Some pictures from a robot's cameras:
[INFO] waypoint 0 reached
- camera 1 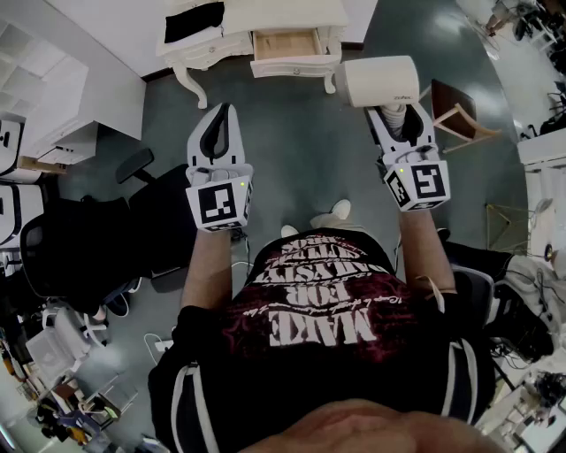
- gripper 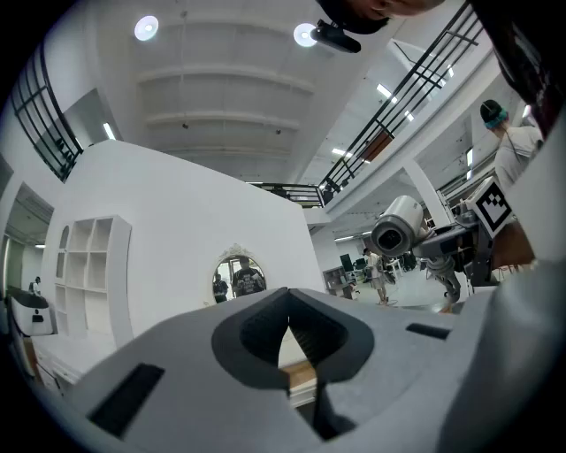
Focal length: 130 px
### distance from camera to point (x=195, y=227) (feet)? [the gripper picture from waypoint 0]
3.6 ft

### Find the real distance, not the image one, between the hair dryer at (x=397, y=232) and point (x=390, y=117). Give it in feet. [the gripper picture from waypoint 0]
15.3 ft

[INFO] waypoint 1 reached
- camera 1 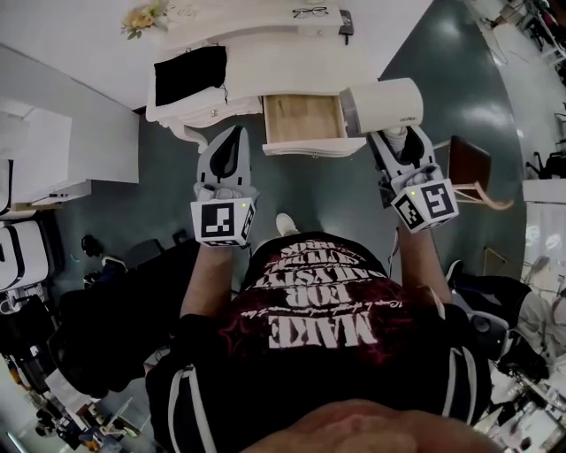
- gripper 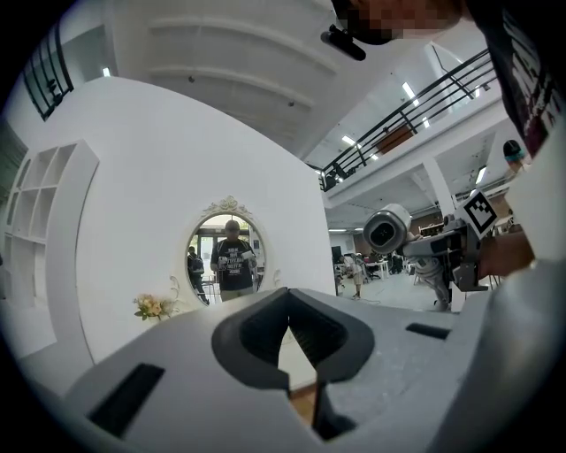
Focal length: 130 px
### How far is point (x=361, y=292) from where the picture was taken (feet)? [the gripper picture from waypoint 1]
12.2 ft

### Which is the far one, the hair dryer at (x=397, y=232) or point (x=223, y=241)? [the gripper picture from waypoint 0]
point (x=223, y=241)

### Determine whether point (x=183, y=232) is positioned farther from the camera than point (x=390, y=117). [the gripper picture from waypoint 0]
no

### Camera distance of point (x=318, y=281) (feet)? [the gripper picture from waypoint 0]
4.2 ft

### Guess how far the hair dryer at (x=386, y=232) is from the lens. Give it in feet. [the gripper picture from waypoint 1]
0.6 ft

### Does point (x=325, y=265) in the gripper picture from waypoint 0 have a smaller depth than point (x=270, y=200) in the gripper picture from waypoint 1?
no

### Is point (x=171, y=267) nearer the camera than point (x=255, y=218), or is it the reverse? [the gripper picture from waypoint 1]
point (x=171, y=267)

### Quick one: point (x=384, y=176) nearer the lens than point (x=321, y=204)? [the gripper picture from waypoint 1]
no

